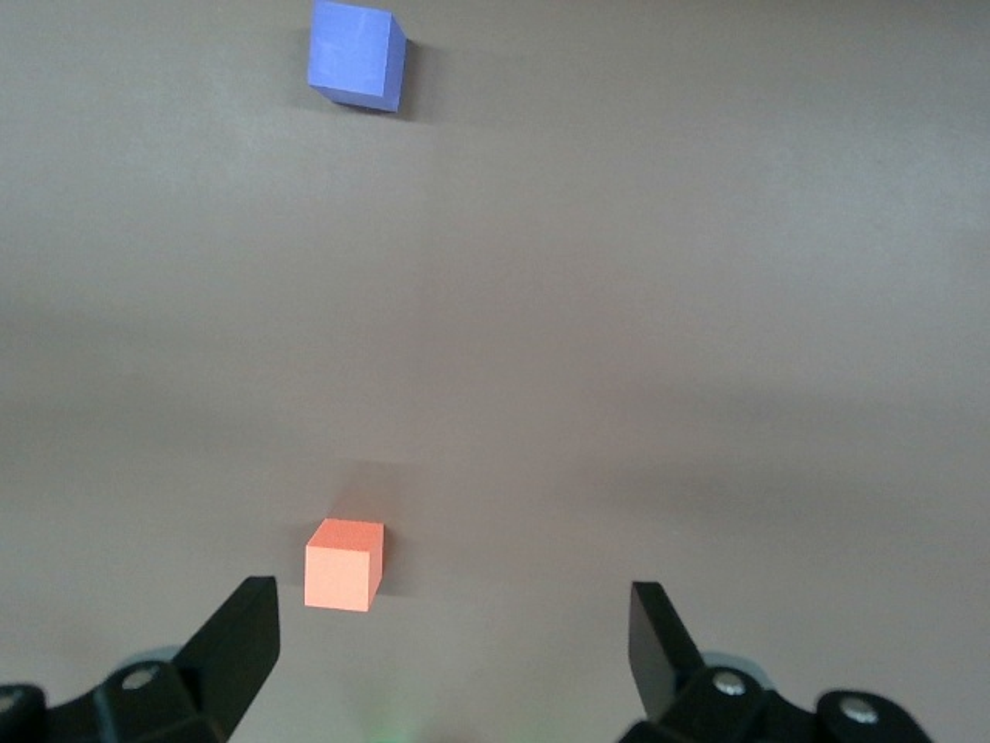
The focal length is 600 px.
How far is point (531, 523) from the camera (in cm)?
59.7
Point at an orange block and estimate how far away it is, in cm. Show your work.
Location: (345, 548)
Opposite edges: (339, 609), (348, 521)
Apparent size = √((348 − 339)² + (609 − 521)²) = 88 px
Real size ≈ 8.1 cm
Depth = focal length × real size / apparent size = 600 × 8.1 / 88 = 55.2 cm
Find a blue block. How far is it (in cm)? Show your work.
Location: (356, 42)
Opposite edges: (310, 50), (403, 61)
Apparent size = √((403 − 310)² + (61 − 50)²) = 94 px
Real size ≈ 7.3 cm
Depth = focal length × real size / apparent size = 600 × 7.3 / 94 = 46.6 cm
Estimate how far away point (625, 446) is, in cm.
57.7
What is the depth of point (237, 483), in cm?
59.5
